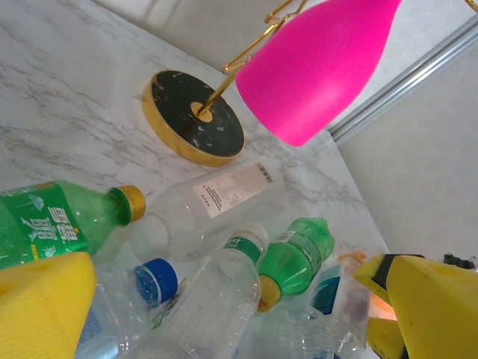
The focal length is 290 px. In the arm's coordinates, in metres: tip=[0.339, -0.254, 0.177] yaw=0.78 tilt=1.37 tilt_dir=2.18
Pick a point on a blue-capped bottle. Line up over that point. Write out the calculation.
Blue-capped bottle: pixel (116, 324)
Going straight down, the gripper lands at: (109, 344)
Gap right in the picture ≈ 0.002 m
Gap up in the picture ≈ 0.011 m
Picture right, in the arm's axes = (cos(yaw), sin(yaw)) = (cos(0.78), sin(0.78)) = (0.711, 0.703)
Picture up, in the arm's axes = (-sin(yaw), cos(yaw)) = (-0.703, 0.711)
Move = gap right × picture right + gap up × picture up = 0.002 × (0.711, 0.703) + 0.011 × (-0.703, 0.711) = (-0.006, 0.009) m
New position = tip + move = (0.339, -0.254) + (-0.006, 0.009) = (0.333, -0.245) m
Distance to move = √((-0.006)² + 0.009²) = 0.011 m
Lined up to begin with (within 0.02 m)? 0.011 < 0.02, so yes
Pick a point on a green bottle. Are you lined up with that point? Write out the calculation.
Green bottle: pixel (294, 258)
Going straight down, the gripper lands at: (109, 344)
Gap right in the picture ≈ 0.157 m
Gap up in the picture ≈ 0.109 m
Picture right, in the arm's axes = (cos(yaw), sin(yaw)) = (cos(0.78), sin(0.78)) = (0.711, 0.703)
Picture up, in the arm's axes = (-sin(yaw), cos(yaw)) = (-0.703, 0.711)
Move = gap right × picture right + gap up × picture up = 0.157 × (0.711, 0.703) + 0.109 × (-0.703, 0.711) = (0.035, 0.188) m
New position = tip + move = (0.339, -0.254) + (0.035, 0.188) = (0.374, -0.066) m
Distance to move = √(0.035² + 0.188²) = 0.191 m
Lined up (within 0.02 m)? 0.191 ≥ 0.02, so no
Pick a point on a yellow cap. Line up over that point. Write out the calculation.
Yellow cap: pixel (271, 295)
Going straight down, the gripper lands at: (109, 344)
Gap right in the picture ≈ 0.135 m
Gap up in the picture ≈ 0.069 m
Picture right, in the arm's axes = (cos(yaw), sin(yaw)) = (cos(0.78), sin(0.78)) = (0.711, 0.703)
Picture up, in the arm's axes = (-sin(yaw), cos(yaw)) = (-0.703, 0.711)
Move = gap right × picture right + gap up × picture up = 0.135 × (0.711, 0.703) + 0.069 × (-0.703, 0.711) = (0.047, 0.144) m
New position = tip + move = (0.339, -0.254) + (0.047, 0.144) = (0.386, -0.110) m
Distance to move = √(0.047² + 0.144²) = 0.151 m
Lined up to begin with (within 0.02 m)? 0.151 ≥ 0.02, so no
